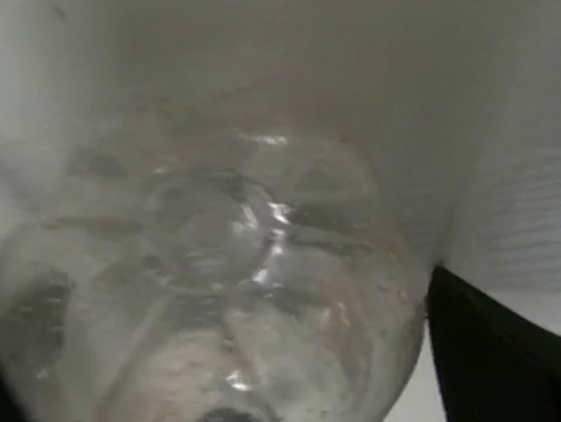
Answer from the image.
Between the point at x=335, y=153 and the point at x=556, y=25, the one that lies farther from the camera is the point at x=335, y=153.
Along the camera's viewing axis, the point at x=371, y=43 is 93 mm out.
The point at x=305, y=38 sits 94 mm from the camera.
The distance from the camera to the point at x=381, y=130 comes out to 108 mm.
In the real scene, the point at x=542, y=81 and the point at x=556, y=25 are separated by 10 mm, point to point.
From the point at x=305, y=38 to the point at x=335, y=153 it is 25 mm.
